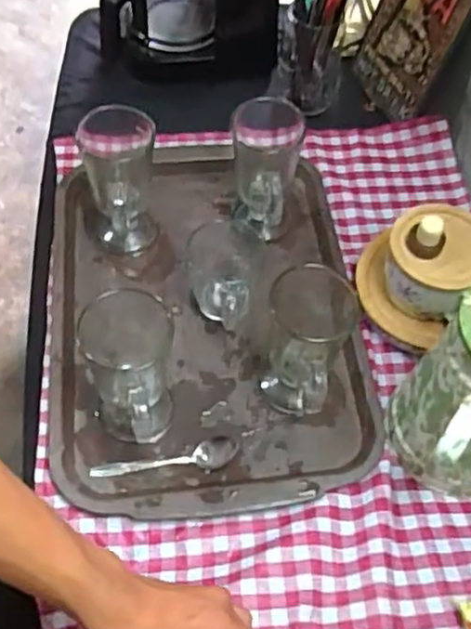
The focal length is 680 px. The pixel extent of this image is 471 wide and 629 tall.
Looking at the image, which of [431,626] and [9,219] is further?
[9,219]

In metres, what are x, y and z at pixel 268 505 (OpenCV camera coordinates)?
(0.028, 0.165, 0.589)

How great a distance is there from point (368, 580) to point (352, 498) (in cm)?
7.3

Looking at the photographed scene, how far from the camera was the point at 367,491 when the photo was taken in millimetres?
597

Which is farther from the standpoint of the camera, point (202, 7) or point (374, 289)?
point (202, 7)

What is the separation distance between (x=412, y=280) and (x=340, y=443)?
6.48 inches

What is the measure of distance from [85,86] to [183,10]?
0.514 ft

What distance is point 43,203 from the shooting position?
77.4 cm

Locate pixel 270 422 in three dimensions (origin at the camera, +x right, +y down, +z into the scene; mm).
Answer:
(34, 101, 642)

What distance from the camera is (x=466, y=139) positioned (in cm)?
79.5

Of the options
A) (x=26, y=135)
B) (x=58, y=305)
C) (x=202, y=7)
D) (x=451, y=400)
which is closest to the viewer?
(x=451, y=400)

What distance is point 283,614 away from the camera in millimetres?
531

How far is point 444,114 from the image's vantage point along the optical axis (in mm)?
816

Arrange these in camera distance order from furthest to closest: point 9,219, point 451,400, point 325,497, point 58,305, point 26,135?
point 26,135 → point 9,219 → point 58,305 → point 325,497 → point 451,400

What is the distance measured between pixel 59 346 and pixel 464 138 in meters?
0.523

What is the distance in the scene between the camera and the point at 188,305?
0.704 m

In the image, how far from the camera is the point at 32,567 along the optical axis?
1.280 feet

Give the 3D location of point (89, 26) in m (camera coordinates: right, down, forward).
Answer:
(-0.191, -0.379, 0.900)

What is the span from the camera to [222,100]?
87.3 centimetres

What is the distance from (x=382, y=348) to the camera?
68.9 centimetres

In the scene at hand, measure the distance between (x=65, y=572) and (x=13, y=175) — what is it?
134.2 cm

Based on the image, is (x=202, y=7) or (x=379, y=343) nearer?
(x=379, y=343)

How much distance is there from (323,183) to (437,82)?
0.589 feet
